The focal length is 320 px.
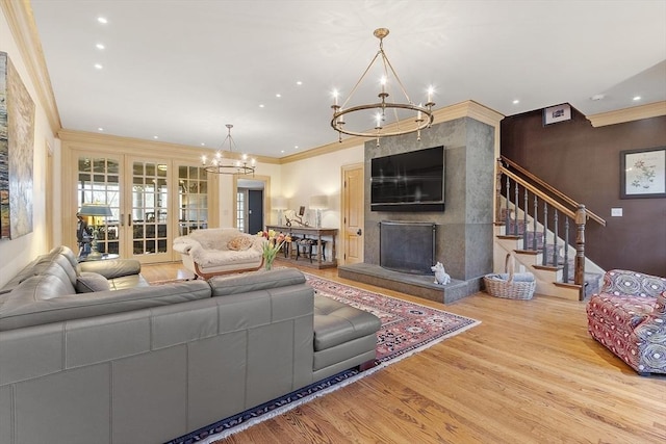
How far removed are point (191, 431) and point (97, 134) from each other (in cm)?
667

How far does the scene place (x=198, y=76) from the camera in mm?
3600

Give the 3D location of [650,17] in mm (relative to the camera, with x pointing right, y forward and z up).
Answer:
(2489, 2494, 1605)

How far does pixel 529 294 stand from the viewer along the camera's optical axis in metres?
4.23

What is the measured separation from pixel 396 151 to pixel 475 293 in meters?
2.60

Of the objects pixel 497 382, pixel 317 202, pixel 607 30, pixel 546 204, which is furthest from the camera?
pixel 317 202

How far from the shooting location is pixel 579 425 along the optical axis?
1.78 m

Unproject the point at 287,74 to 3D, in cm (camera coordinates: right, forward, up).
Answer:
(-50, 353, 164)

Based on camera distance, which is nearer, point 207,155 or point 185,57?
point 185,57

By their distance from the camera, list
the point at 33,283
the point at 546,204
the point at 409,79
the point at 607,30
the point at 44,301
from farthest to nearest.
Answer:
the point at 546,204 > the point at 409,79 > the point at 607,30 > the point at 33,283 > the point at 44,301

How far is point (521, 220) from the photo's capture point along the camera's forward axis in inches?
210

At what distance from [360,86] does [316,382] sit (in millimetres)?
3246

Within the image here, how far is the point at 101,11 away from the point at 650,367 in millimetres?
4894

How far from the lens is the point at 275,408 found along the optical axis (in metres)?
1.90

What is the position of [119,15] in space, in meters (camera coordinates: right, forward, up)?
(-1.69, 2.52, 1.64)

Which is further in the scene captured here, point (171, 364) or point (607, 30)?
point (607, 30)

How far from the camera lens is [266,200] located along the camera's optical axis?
857cm

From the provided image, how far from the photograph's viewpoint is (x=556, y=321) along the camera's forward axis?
343 centimetres

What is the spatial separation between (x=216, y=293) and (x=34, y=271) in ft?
4.98

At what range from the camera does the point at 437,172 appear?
4758mm

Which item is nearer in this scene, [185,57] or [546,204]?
[185,57]

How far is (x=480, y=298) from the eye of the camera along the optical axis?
172 inches

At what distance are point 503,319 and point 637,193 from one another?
3.20m
